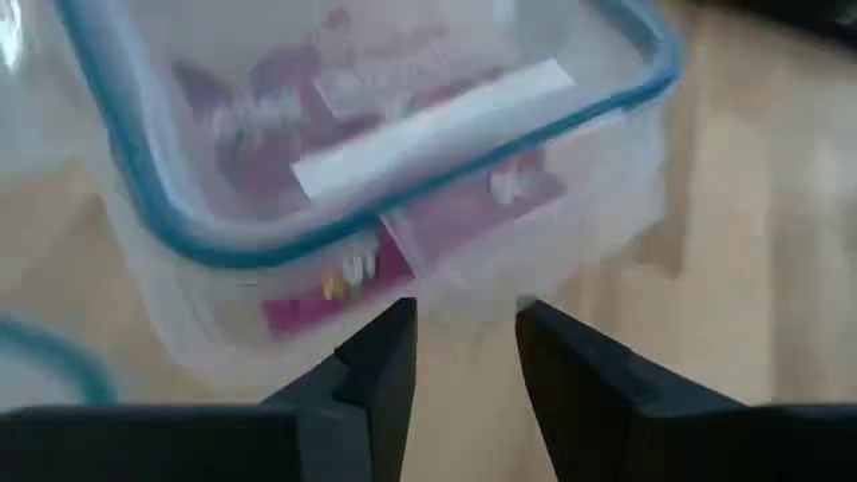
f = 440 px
Question: How far away along the pointing direction is the lid at pixel (51, 375) from the gripper fingertips?
Answer: Approximately 2.2 cm.

Question: is the lid at pixel (51, 375) more right than the gripper fingers
(yes/no)
Answer: No

